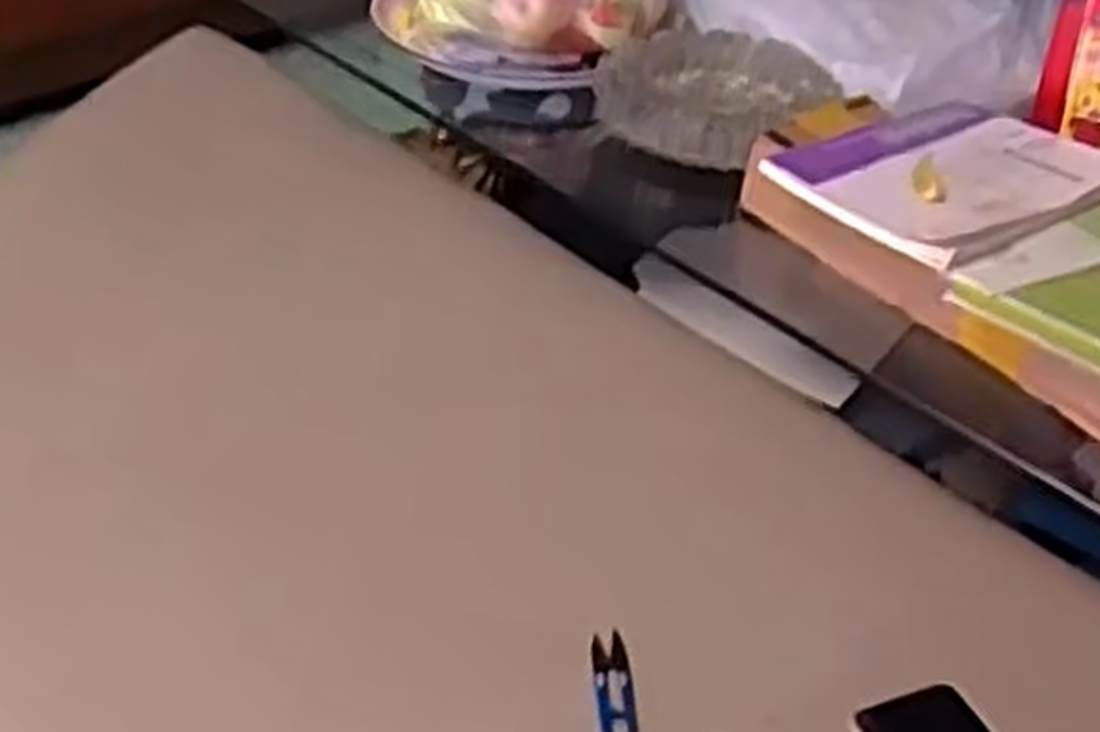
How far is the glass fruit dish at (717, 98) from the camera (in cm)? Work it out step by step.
Edge pixels: (601, 61), (838, 100)
Actual span ≈ 22.4 cm
Apparent span = √((838 - 601)² + (100 - 61)²) = 240 px
Focal length ≈ 1380 px
Distance = focal length · actual span / apparent span = 1380 · 22.4 / 240 = 128.8 cm
